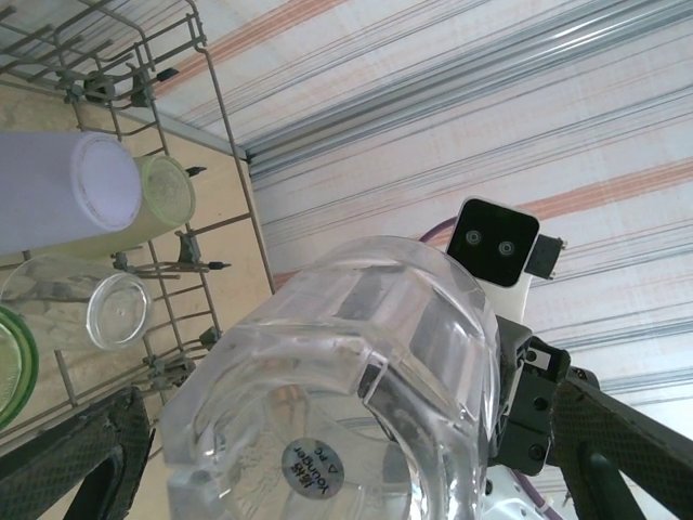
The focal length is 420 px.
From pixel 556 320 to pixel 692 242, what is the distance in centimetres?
22.3

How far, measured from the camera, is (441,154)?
2.428 feet

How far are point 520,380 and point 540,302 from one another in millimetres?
540

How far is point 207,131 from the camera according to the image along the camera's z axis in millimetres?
720

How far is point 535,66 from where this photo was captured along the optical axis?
26.85 inches

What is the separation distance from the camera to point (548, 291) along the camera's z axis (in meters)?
0.689

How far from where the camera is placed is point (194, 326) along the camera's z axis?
0.533 metres

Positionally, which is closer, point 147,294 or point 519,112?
point 147,294

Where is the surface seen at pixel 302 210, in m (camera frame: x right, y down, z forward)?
(-0.077, -0.091, 0.827)

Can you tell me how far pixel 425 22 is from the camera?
22.23 inches

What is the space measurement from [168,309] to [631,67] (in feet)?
2.461

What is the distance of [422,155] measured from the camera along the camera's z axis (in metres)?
0.751

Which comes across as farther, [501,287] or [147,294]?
[147,294]

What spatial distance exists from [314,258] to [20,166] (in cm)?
60.3

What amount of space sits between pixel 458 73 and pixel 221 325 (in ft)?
1.822

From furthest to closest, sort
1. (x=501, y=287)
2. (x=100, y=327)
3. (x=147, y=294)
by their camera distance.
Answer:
(x=147, y=294) → (x=100, y=327) → (x=501, y=287)

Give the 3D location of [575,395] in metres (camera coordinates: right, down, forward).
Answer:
(0.048, 0.029, 0.086)

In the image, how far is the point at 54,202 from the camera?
23.3 cm

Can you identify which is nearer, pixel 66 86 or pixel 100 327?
pixel 100 327

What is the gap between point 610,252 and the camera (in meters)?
0.659

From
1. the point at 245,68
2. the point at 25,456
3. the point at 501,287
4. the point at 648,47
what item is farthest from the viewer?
the point at 648,47

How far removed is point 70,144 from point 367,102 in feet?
1.930

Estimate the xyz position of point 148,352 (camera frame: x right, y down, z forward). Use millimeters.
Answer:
(-197, 97, 427)
